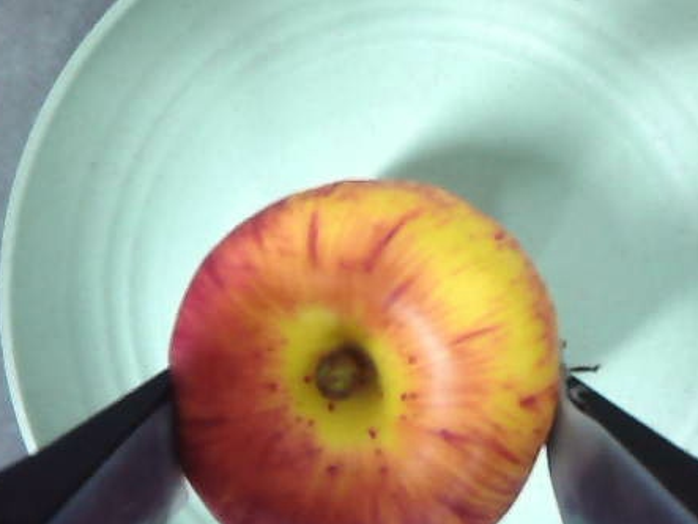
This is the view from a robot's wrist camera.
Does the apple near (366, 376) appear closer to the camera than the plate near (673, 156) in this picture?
yes
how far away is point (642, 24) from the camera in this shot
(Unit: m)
0.151 meters
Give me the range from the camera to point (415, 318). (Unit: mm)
109 millimeters
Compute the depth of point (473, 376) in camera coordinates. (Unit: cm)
10.7 centimeters
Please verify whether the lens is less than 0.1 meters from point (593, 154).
no
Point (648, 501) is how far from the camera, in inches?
3.6 inches
